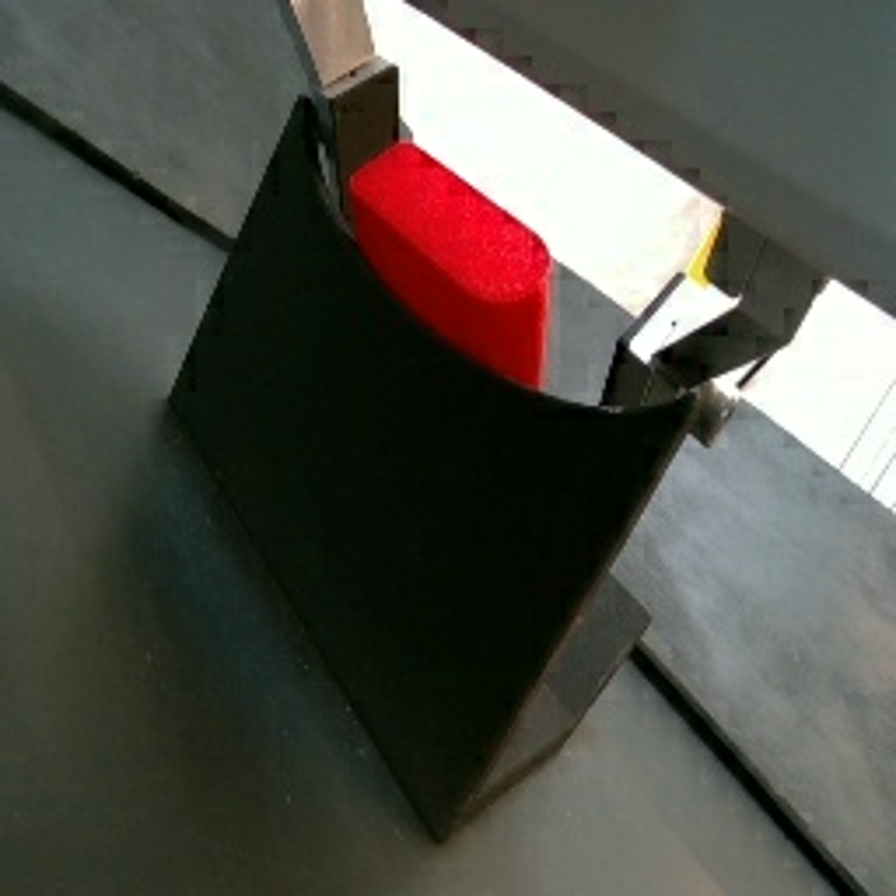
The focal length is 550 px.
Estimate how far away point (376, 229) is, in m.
0.124
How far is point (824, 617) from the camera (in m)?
0.310
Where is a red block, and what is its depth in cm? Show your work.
Pixel: (467, 267)
Opposite edges: (350, 182), (544, 325)
Apparent span = sqrt((544 - 350)^2 + (325 - 182)^2) = 241 px
Real span ≈ 5.3 cm
Distance = focal length * real span / apparent span = 550 * 5.3 / 241 = 12.1 cm
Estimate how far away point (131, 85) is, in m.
0.321
